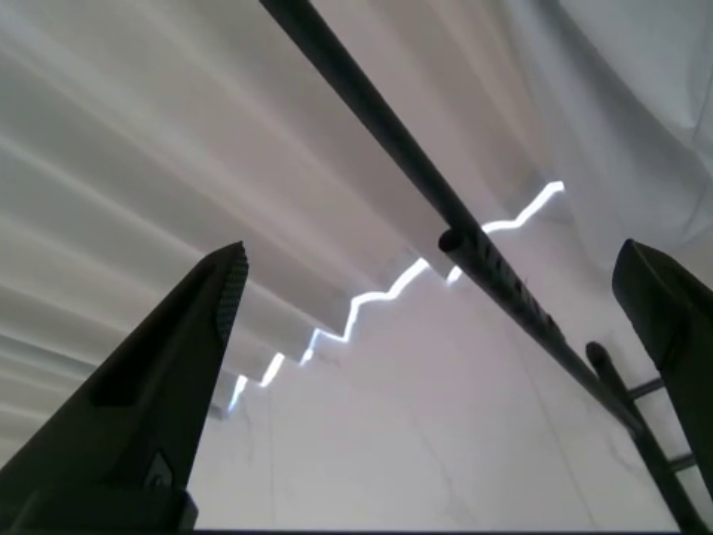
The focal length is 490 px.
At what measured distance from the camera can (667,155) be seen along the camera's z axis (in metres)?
0.499

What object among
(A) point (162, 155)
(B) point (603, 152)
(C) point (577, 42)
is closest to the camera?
(C) point (577, 42)

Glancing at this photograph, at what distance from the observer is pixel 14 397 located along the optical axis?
145.1cm

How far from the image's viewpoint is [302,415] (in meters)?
1.435

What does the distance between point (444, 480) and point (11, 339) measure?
3.717 ft

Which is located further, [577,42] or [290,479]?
[290,479]

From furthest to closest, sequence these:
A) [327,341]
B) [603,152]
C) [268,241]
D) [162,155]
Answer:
[327,341] → [268,241] → [162,155] → [603,152]

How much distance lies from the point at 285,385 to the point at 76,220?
762 millimetres

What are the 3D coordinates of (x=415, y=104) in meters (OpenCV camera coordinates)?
(0.126, -0.345, 1.016)

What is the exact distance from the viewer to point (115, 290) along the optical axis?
124.4 centimetres

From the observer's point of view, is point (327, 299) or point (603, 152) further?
point (327, 299)

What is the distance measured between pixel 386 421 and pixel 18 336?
0.958m

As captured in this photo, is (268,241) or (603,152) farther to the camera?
(268,241)

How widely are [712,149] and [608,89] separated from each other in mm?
107

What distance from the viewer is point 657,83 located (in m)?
0.381

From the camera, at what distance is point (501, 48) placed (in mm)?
927

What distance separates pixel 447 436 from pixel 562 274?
47.7 cm

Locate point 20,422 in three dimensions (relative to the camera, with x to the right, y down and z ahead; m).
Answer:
(-1.030, 0.478, 1.547)

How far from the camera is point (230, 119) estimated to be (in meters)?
0.990

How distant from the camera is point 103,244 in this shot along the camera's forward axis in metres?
1.138

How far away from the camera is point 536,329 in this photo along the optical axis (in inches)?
19.99

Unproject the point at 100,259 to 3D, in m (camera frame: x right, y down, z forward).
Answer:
(-0.594, -0.019, 1.165)

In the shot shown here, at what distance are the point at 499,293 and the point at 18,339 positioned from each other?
129.9 centimetres
